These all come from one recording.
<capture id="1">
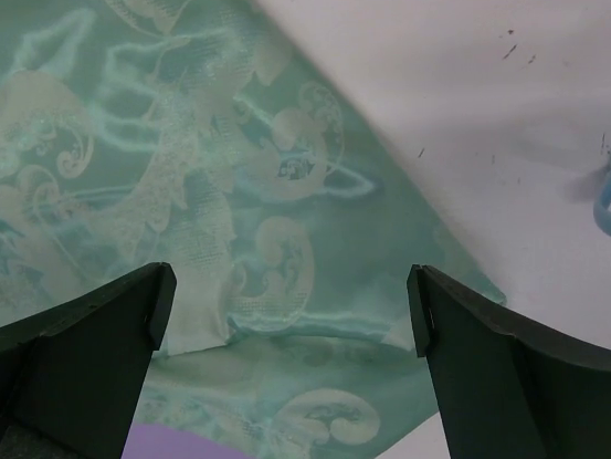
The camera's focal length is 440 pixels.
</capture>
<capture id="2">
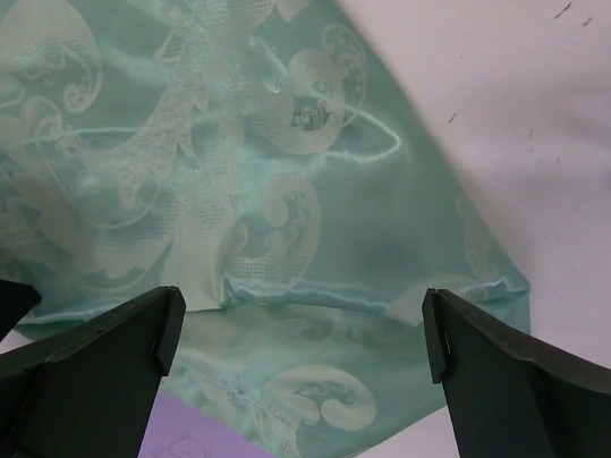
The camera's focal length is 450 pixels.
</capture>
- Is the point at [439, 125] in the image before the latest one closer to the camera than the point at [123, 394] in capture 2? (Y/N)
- N
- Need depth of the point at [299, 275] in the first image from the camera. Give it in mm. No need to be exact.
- 295 millimeters
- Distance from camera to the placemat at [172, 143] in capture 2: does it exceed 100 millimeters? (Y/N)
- Y
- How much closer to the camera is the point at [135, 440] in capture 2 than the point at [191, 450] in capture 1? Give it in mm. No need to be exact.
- 220 millimeters
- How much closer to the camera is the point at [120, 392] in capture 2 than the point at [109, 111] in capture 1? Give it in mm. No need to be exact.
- 166 millimeters
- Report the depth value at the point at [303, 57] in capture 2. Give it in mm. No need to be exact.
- 258 millimeters
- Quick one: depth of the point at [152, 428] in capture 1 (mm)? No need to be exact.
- 335 millimeters
